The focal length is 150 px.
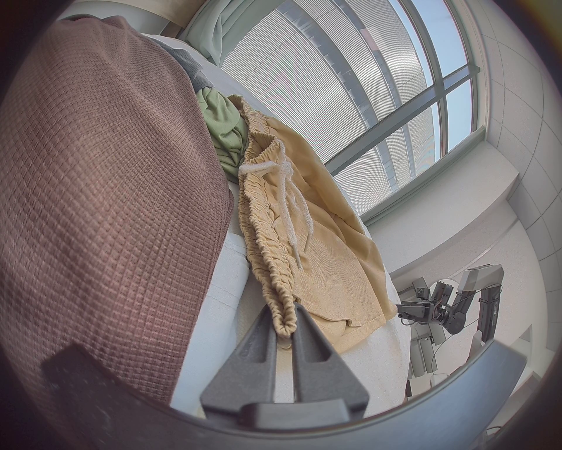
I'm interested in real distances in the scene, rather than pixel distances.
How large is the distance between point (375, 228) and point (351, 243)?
206.1cm

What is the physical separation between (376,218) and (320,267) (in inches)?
87.87

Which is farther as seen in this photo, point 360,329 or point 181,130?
point 360,329

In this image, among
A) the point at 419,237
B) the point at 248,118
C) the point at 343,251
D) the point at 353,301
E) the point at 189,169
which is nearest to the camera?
the point at 189,169

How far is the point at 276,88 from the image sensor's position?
2.693 feet

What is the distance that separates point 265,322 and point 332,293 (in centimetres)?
12.3

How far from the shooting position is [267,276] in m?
0.085

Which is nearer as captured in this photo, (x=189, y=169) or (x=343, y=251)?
(x=189, y=169)

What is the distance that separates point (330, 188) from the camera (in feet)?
0.725

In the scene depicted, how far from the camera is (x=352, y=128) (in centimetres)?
116.2

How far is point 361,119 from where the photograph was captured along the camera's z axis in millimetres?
1096

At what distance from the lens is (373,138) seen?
1.176m

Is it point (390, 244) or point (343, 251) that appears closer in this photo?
point (343, 251)

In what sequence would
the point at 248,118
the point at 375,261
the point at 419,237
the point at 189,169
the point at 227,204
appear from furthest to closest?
the point at 419,237 > the point at 375,261 > the point at 248,118 > the point at 227,204 > the point at 189,169

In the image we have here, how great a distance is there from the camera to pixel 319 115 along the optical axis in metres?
1.035

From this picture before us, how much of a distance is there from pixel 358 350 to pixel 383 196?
2224 millimetres

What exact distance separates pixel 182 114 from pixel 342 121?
56.58 inches

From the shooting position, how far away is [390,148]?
1303 mm

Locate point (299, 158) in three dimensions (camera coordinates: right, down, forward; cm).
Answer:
(2.4, -9.0, 19.3)

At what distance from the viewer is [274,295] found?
7.8 cm

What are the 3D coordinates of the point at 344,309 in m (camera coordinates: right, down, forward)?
(0.076, 0.100, 0.159)

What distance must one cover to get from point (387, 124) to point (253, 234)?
1.711m

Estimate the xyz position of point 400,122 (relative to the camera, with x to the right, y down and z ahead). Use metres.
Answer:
(1.112, -0.951, 1.005)
